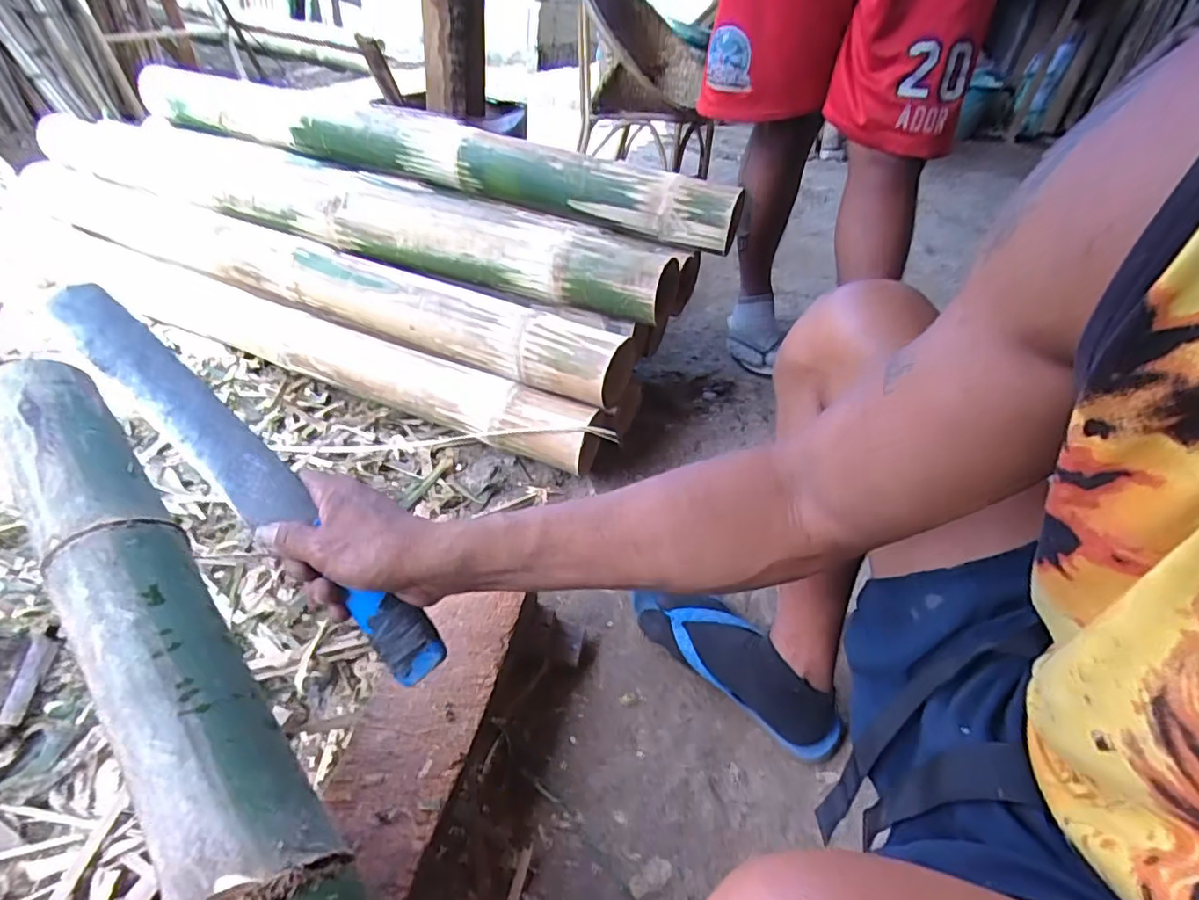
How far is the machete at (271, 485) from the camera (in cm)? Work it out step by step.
Endpoints: (66, 287), (436, 667)
True size ≈ 36.0 cm
Apparent size = √((436 - 66)² + (667 - 287)²) = 530 px
Focal length ≈ 590 px
Depth = focal length · true size / apparent size = 590 · 36.0 / 530 = 40.1 cm
